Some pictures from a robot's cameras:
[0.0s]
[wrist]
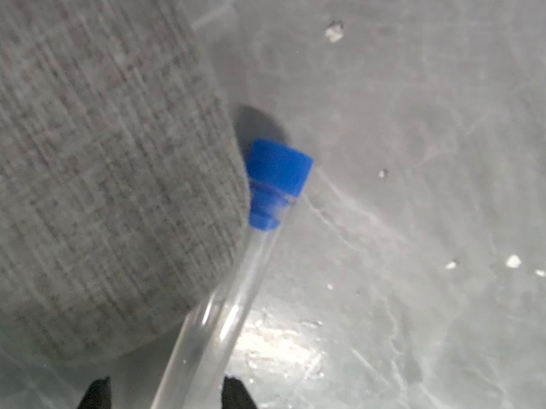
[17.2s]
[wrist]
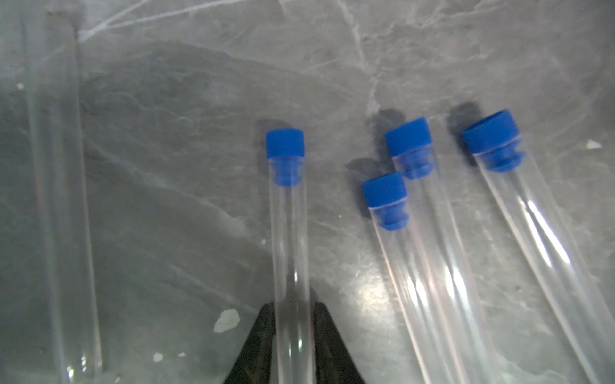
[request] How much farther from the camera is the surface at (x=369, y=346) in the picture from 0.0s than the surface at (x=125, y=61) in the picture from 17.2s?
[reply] 4.5 cm
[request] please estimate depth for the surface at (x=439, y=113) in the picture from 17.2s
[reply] 8.2 cm
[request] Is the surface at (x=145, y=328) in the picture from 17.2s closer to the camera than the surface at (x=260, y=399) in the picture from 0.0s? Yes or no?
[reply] yes
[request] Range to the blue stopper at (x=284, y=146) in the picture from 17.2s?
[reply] 8.2 cm
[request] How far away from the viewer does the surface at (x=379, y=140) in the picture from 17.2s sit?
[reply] 8.3 cm
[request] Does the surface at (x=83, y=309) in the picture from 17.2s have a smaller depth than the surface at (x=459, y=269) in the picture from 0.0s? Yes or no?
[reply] yes
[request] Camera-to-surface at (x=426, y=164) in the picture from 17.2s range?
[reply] 8.1 cm
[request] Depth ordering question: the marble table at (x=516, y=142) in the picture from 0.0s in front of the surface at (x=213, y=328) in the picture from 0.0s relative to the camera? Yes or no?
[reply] no
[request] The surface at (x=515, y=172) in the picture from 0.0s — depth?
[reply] 13.7 cm
